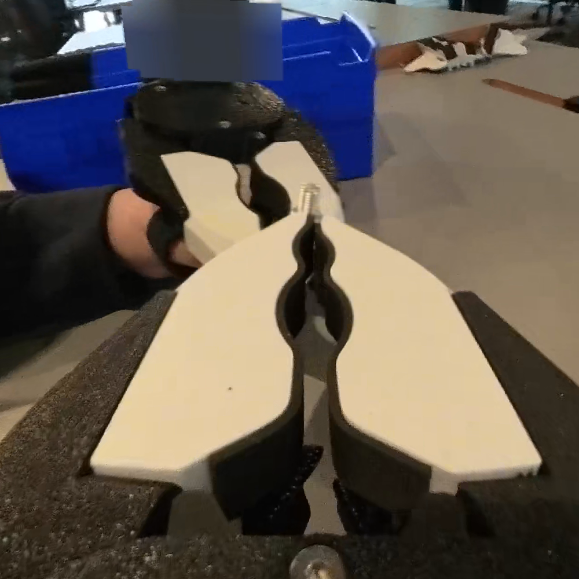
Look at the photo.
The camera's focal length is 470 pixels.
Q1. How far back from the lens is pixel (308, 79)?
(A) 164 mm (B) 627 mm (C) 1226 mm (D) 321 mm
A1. D

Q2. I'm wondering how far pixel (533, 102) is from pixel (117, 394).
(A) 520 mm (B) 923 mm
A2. A

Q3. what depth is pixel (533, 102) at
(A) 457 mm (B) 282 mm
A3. A

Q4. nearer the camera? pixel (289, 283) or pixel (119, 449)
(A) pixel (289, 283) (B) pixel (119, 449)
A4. B

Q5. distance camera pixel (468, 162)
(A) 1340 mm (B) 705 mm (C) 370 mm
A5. C

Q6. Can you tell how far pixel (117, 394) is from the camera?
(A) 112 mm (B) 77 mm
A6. B

